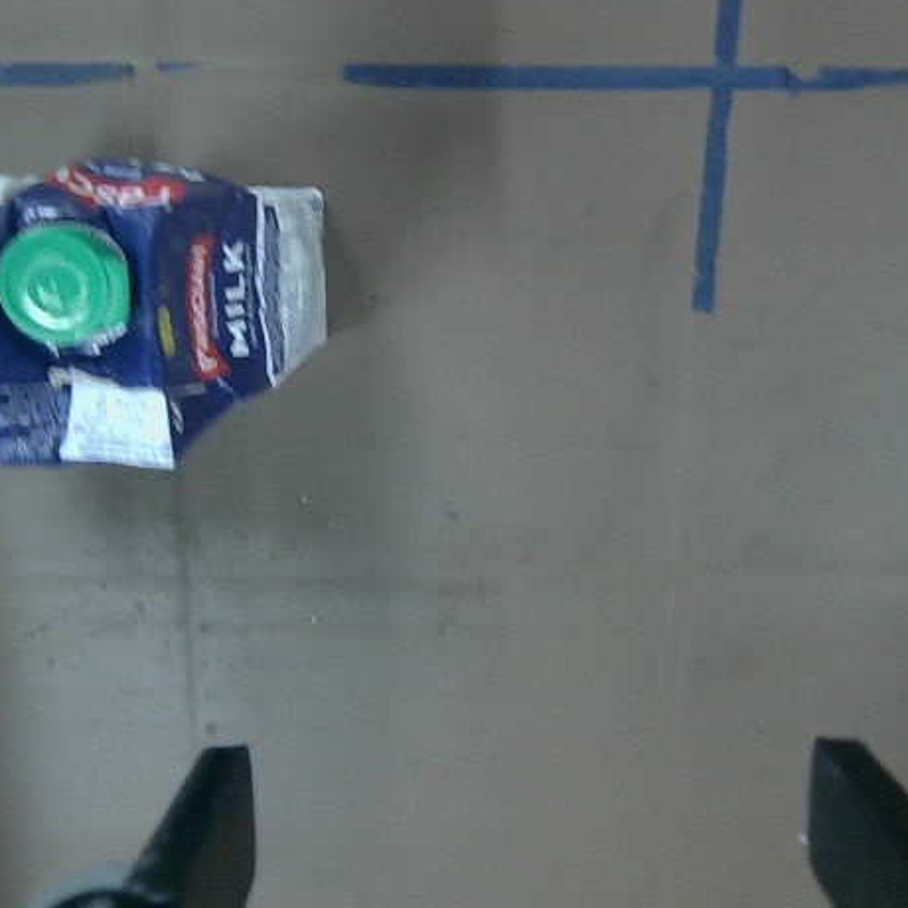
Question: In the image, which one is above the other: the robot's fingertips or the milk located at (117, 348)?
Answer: The milk located at (117, 348).

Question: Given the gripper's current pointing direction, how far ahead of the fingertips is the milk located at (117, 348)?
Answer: 88 mm.

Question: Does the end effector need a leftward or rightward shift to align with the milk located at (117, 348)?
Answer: Left.

